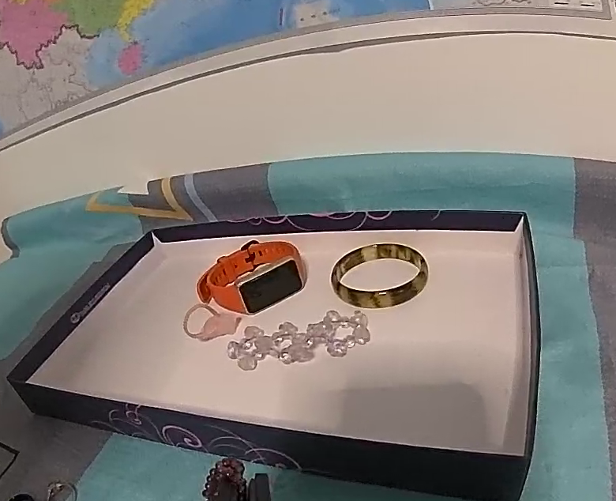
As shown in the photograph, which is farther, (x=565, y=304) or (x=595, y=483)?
(x=565, y=304)

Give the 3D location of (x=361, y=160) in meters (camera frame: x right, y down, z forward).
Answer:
(0.045, -0.076, 0.399)

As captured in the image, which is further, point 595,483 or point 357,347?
point 357,347

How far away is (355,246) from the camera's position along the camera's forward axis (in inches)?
13.31

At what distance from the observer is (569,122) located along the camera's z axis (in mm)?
323

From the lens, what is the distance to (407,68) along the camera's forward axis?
0.35m

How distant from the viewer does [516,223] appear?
29.4 cm

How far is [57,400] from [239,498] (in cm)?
19.4

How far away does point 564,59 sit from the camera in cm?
30.3

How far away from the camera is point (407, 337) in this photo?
25.7 centimetres

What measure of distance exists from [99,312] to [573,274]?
1.075ft

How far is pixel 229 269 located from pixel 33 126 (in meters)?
0.37

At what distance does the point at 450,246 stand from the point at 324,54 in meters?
0.18

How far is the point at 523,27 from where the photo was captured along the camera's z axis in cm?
30.4

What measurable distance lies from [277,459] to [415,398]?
7.2cm

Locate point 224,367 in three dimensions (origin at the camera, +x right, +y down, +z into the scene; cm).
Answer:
(-4.7, 6.6, 26.7)

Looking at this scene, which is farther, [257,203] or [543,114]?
[257,203]

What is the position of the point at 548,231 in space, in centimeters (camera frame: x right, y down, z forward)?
(18.4, -2.4, 34.2)

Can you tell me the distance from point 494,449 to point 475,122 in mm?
256

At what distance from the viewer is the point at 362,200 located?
40.0cm

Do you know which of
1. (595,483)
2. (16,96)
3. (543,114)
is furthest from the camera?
(16,96)

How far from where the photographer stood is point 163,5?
1.278 ft

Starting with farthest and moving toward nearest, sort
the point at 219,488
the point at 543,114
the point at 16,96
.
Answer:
1. the point at 16,96
2. the point at 543,114
3. the point at 219,488
